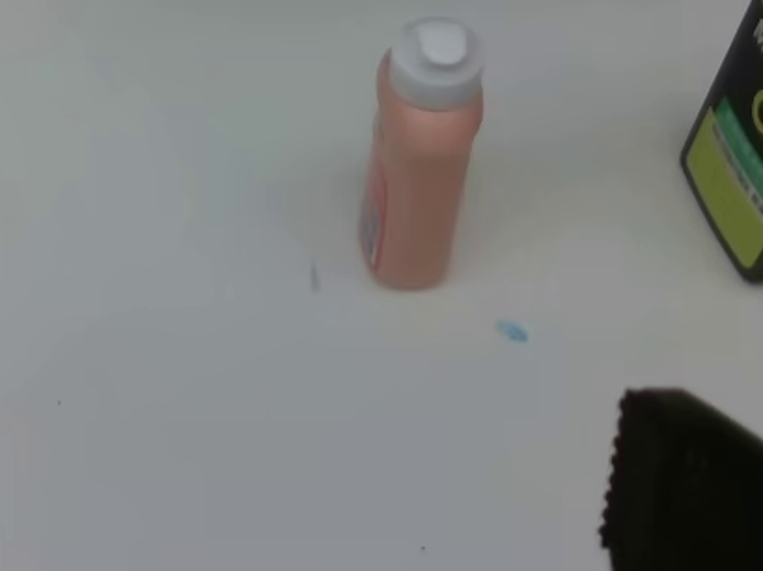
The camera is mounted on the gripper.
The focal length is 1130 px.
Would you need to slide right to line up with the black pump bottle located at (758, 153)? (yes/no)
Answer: yes
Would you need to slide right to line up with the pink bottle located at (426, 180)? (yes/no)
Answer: yes
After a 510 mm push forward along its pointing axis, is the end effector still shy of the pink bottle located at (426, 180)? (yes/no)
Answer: no
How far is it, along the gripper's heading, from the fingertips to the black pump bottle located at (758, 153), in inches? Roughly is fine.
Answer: 10 in from the fingertips.
